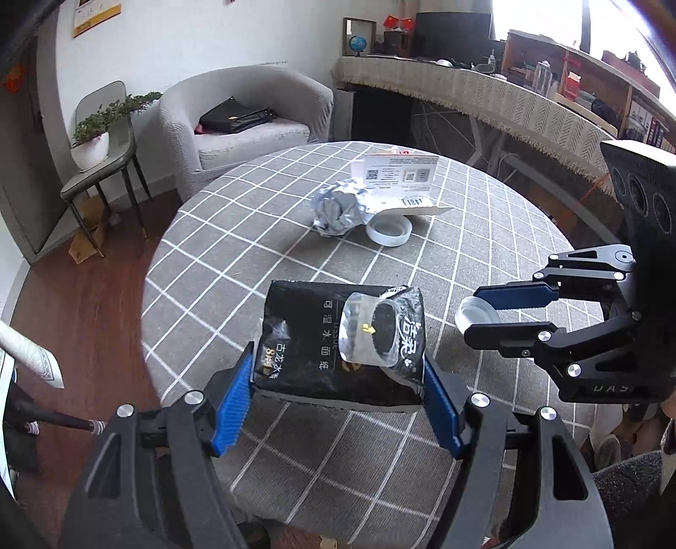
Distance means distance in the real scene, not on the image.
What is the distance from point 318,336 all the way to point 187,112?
1309 millimetres

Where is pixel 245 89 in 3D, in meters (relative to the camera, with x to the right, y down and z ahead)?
(-0.475, -1.001, 1.037)

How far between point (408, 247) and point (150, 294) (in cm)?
21.8

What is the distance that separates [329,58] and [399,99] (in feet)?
1.70

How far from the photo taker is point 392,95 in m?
1.27

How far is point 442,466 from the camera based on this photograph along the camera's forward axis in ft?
0.34

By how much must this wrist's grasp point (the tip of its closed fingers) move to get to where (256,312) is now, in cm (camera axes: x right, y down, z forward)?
(-5.2, -1.3, 3.5)

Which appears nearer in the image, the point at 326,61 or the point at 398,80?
the point at 398,80

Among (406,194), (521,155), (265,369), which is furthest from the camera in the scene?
(521,155)

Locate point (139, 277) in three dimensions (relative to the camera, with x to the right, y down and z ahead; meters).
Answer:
(-0.809, -0.009, 0.849)

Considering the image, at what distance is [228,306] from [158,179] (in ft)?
5.20

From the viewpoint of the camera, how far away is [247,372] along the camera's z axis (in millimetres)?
95

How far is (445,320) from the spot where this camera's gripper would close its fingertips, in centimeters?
8.3

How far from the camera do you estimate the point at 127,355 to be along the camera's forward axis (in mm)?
626

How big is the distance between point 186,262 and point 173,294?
3.4 cm

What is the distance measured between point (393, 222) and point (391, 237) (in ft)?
0.08

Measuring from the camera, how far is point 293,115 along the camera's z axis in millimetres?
1008

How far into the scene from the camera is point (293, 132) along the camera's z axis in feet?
3.09

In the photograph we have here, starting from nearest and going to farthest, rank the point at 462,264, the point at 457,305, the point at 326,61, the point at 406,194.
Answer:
the point at 457,305, the point at 462,264, the point at 406,194, the point at 326,61

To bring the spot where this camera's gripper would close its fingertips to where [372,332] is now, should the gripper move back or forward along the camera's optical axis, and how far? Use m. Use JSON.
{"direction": "back", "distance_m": 0.031}

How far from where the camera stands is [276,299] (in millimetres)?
113

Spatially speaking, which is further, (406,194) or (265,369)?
(406,194)

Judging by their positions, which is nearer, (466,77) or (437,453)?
(437,453)

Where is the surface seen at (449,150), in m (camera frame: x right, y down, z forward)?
(0.686, -0.785, 1.324)

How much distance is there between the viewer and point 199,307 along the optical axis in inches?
6.50

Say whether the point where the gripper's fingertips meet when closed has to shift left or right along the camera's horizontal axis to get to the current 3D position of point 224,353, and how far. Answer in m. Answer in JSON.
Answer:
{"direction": "left", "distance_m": 0.068}

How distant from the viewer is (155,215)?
1136 millimetres
